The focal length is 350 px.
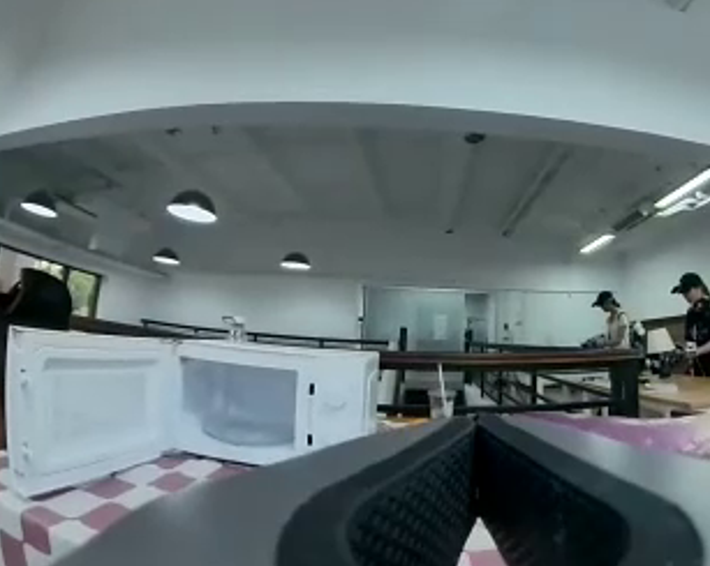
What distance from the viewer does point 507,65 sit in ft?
4.923

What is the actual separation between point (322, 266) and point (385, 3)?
380.9 centimetres

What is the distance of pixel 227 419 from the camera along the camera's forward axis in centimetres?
92.5

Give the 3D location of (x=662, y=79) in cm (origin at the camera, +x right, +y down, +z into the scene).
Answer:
(176.5, -121.5, 131.9)

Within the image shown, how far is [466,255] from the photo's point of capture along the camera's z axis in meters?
4.792

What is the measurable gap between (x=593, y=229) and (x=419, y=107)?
4.258 metres

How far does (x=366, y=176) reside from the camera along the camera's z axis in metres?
4.124

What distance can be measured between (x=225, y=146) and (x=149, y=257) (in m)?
2.834

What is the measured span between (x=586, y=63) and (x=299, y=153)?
309.9cm

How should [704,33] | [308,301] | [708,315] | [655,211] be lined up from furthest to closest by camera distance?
[308,301], [655,211], [708,315], [704,33]

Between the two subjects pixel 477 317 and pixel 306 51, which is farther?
pixel 477 317

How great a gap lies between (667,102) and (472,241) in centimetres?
352.1

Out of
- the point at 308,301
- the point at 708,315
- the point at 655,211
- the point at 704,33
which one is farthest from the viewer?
the point at 308,301

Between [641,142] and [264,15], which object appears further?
[264,15]

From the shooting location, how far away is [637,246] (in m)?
4.163

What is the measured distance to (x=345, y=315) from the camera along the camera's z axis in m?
5.074

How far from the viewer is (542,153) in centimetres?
311.1

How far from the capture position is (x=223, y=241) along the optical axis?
5.485m

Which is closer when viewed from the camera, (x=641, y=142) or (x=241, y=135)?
(x=641, y=142)

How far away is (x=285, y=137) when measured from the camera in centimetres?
360.3

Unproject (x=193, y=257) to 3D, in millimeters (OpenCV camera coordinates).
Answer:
(-2543, -353, 5568)

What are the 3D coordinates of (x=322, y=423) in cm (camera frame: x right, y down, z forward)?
(-7.0, 27.4, 69.0)
